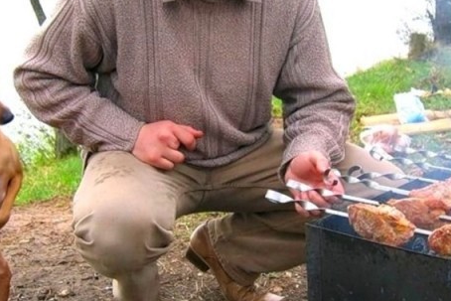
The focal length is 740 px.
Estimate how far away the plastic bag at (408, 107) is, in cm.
643.8
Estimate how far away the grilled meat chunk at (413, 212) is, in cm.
213.3
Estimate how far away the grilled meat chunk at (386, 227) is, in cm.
199.1
